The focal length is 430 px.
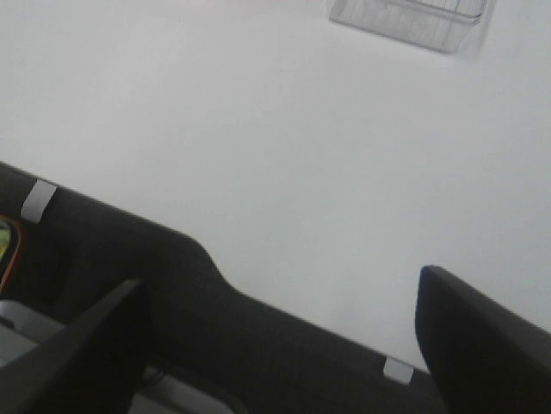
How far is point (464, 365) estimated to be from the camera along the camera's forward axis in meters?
0.095

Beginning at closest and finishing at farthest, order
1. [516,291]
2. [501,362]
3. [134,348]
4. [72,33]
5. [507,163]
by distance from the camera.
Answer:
[501,362], [134,348], [516,291], [507,163], [72,33]

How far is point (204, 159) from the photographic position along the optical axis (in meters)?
0.361

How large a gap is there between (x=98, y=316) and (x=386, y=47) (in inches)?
14.20

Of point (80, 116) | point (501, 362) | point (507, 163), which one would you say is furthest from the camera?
point (80, 116)

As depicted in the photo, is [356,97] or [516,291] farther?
[356,97]

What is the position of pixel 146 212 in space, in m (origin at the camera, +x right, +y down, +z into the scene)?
(-0.104, 0.017, 0.348)

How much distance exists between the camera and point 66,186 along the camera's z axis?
361mm

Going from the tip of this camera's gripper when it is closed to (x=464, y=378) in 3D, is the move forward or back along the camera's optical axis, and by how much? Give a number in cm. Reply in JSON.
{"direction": "back", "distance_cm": 2.5}

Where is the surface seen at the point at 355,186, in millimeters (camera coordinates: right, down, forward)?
(65, -4, 345)

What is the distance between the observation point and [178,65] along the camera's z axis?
1.293ft

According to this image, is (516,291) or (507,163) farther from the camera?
(507,163)

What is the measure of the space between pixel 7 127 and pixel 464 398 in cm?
41.2

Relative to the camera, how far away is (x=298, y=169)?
0.353 meters

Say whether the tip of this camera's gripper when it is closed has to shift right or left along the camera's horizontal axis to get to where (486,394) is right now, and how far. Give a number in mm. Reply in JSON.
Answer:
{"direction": "right", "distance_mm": 42}

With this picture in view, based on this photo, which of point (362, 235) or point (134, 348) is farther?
point (362, 235)

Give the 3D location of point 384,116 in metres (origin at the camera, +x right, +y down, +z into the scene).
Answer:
(0.092, -0.064, 0.366)

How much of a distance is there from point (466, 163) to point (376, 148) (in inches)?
2.79

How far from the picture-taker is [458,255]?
12.70 inches

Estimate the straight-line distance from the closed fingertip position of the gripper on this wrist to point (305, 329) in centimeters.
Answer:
22.1

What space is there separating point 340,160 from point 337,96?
0.061m

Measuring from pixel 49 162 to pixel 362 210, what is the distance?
0.265 meters

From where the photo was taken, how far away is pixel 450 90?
1.216 ft

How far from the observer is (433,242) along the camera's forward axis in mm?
327

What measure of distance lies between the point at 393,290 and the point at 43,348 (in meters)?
0.270

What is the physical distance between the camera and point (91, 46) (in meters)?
0.408

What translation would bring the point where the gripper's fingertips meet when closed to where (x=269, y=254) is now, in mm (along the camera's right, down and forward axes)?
(-5, 17, 210)
